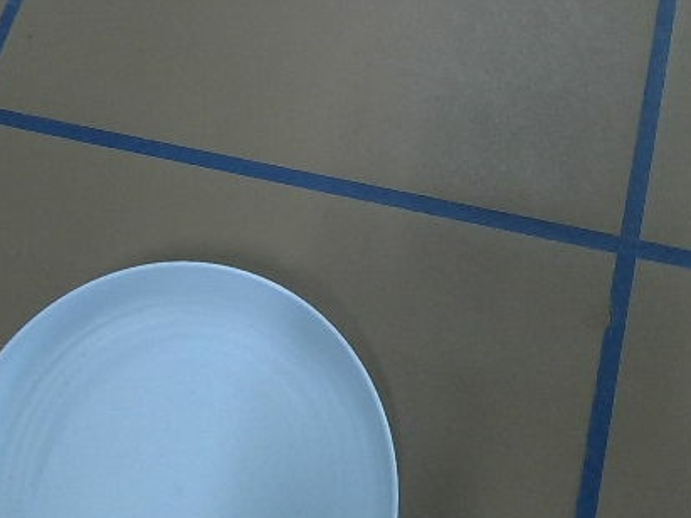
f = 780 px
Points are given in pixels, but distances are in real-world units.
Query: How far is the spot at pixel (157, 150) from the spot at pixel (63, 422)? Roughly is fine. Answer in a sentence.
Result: The distance is about 163 mm.
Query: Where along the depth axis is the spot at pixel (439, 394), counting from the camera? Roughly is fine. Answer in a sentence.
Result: It's about 411 mm away.
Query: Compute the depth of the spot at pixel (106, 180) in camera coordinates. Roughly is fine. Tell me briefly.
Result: Somewhere near 460 mm.
